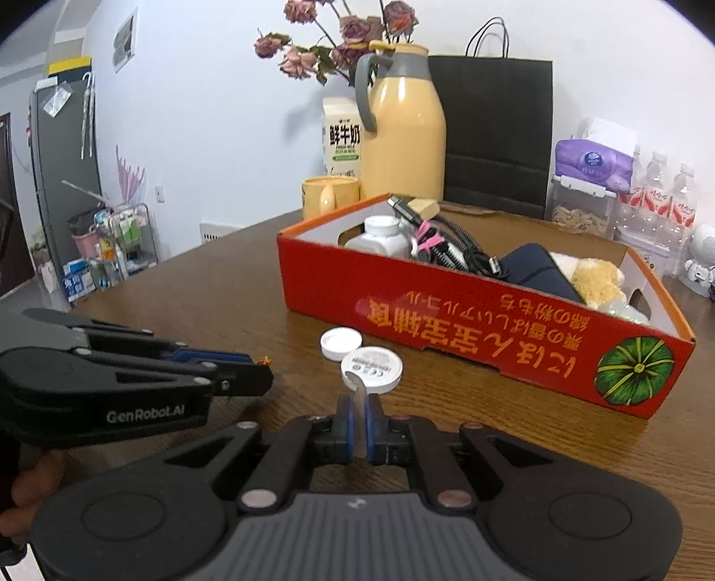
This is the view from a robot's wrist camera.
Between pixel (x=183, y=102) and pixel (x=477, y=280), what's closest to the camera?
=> Looks like pixel (x=477, y=280).
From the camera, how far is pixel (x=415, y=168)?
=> It's about 17.8 inches away.
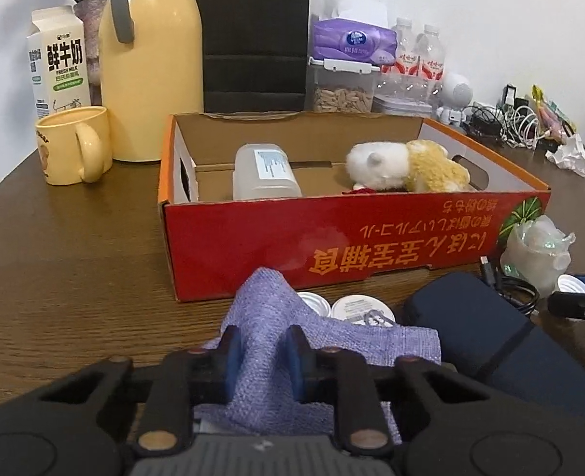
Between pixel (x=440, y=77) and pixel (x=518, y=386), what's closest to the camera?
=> Looks like pixel (x=518, y=386).
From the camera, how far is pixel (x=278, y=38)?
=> It's about 20.0 inches away.
